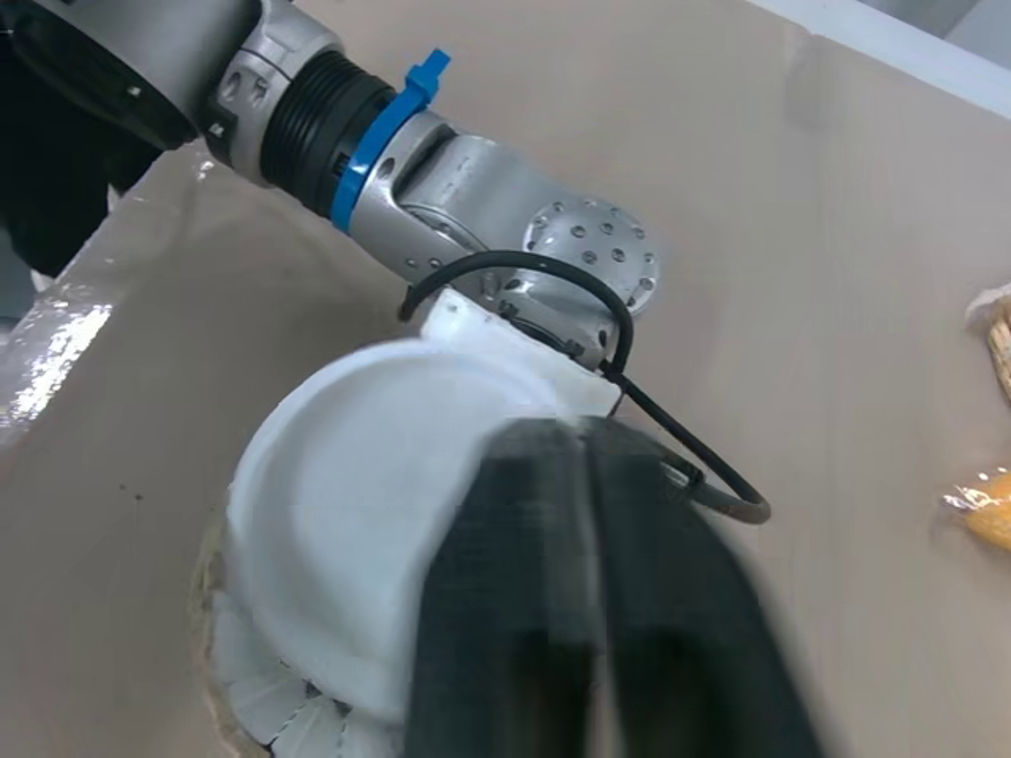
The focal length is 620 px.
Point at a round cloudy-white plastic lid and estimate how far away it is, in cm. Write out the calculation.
Pixel: (353, 480)
Edge pixels: (284, 660), (449, 346)
Size in the image = √((449 − 284)² + (660 − 346)²) = 355 px
Real size ≈ 5.6 cm
Distance = focal length × real size ÷ size in the image = 620 × 5.6 ÷ 355 = 9.8 cm
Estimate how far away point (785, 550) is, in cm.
28.7
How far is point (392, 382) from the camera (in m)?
0.104
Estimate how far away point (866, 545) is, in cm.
30.2
